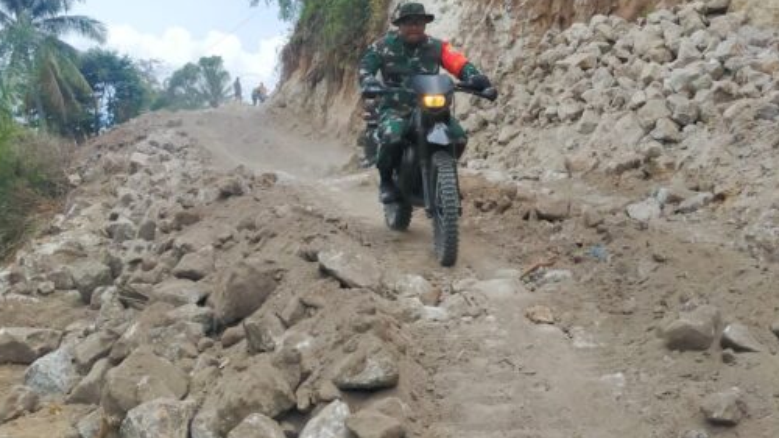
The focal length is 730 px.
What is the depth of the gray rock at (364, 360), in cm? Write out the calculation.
Endpoints: (332, 371), (399, 371)
Actual size ≈ 29.0 cm
Size in pixels = 399 − 332 = 67 px
Depth = focal length × actual size ÷ size in pixels = 730 × 29.0 ÷ 67 = 316.0 cm
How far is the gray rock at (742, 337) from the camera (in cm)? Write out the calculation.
Endpoints: (721, 331), (764, 347)
Actual size ≈ 19.6 cm
Size in pixels = √((764 − 721)² + (347 − 331)²) = 46 px
Depth = focal length × actual size ÷ size in pixels = 730 × 19.6 ÷ 46 = 311.0 cm
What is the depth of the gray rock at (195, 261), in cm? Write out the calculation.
Endpoints: (171, 272), (215, 257)
Actual size ≈ 32.8 cm
Size in pixels = √((215 − 171)² + (272 − 257)²) = 46 px
Depth = focal length × actual size ÷ size in pixels = 730 × 32.8 ÷ 46 = 520.5 cm
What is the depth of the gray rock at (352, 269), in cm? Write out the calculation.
Endpoints: (317, 262), (381, 276)
Actual size ≈ 38.5 cm
Size in pixels = √((381 − 317)² + (276 − 262)²) = 66 px
Depth = focal length × actual size ÷ size in pixels = 730 × 38.5 ÷ 66 = 425.8 cm
